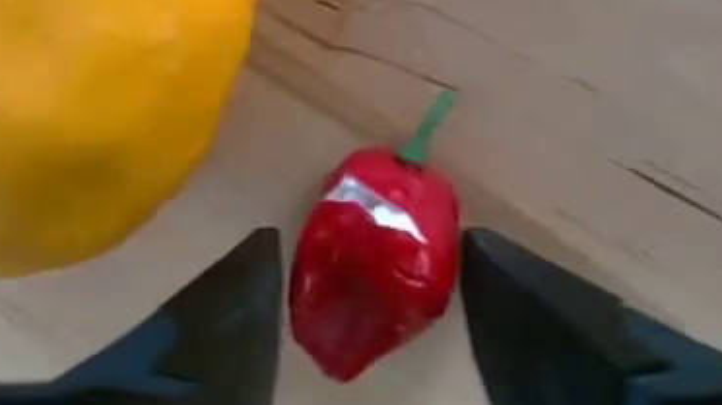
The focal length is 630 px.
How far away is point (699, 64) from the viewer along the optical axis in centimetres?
9.6

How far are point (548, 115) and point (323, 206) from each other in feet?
0.13

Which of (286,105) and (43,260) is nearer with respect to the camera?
(43,260)

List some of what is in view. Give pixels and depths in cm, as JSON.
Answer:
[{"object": "small red pepper", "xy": [375, 280], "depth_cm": 9.5}, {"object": "yellow-orange lemon", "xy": [33, 18], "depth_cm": 6.3}]

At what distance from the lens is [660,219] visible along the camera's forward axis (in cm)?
10.5

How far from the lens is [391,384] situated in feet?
0.42

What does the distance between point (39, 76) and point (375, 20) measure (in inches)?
2.19

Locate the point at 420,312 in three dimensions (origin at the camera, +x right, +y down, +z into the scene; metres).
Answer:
(0.009, 0.016, 0.097)

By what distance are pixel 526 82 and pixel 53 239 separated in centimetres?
7.4

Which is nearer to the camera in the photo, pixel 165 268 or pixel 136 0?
pixel 136 0

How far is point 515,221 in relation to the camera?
0.11 metres

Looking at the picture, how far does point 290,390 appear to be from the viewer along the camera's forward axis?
13.5cm

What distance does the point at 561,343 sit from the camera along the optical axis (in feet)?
0.24

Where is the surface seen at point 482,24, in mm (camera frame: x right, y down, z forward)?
(19, -29, 100)

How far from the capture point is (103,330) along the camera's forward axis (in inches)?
5.53

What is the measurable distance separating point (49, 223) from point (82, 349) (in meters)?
0.08

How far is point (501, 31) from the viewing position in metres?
0.10

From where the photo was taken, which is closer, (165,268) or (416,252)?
(416,252)
